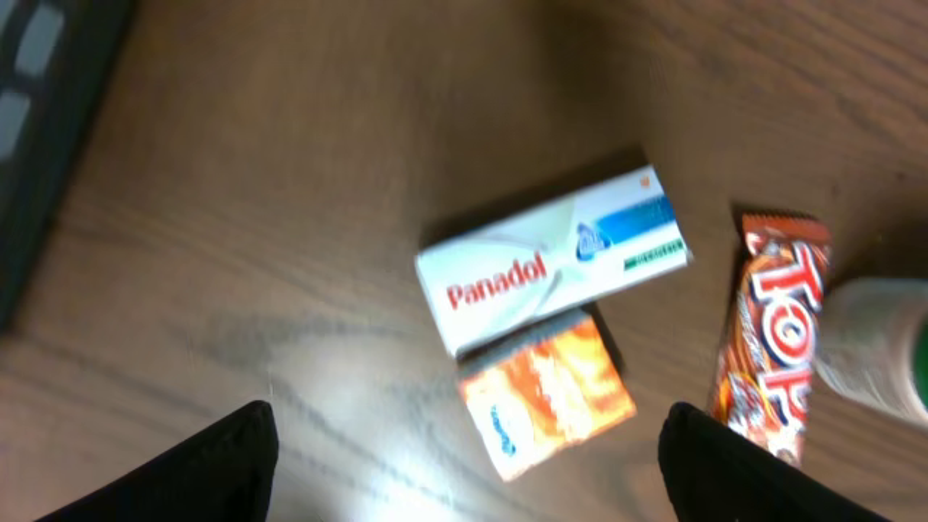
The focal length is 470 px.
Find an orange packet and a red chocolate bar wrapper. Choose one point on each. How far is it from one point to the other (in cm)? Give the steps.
Orange packet: at (545, 396), depth ≈ 22.0 cm
Red chocolate bar wrapper: at (764, 360), depth ≈ 23.0 cm
Offset across the image ≈ 11.1 cm
Depth offset = 23.0 − 22.0 = 1.0 cm
Distance = √(offset across the image² + depth offset²) = √(11.1² + 1.0²) = 11.1 cm
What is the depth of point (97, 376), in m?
0.24
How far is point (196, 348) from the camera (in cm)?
24.1
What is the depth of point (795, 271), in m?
0.23
